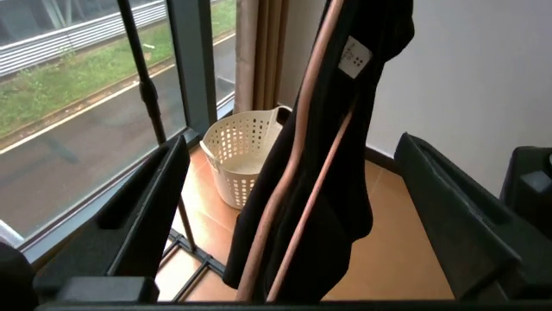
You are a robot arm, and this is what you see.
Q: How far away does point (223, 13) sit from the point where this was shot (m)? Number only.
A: 1.352
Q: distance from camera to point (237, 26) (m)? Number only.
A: 1.213
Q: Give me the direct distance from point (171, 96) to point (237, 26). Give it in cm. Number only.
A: 48.6
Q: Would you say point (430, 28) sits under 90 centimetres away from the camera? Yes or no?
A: No.
